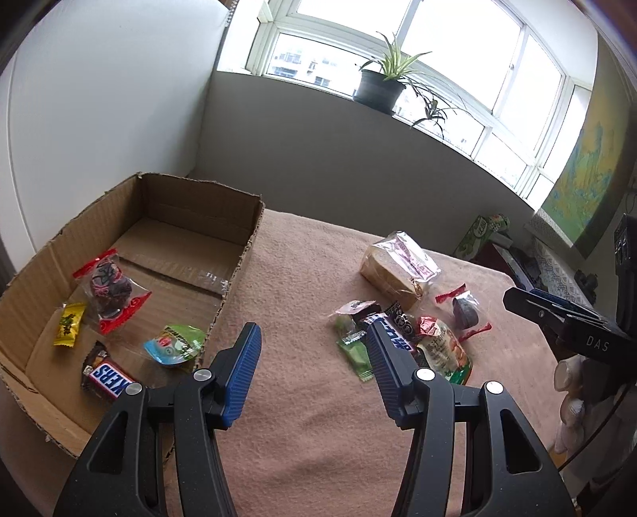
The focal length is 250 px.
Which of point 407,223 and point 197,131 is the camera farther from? Point 407,223
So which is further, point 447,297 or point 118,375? Point 447,297
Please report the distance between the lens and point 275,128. 0.634 m
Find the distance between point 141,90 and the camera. 0.245 m
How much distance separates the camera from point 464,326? 0.265 m
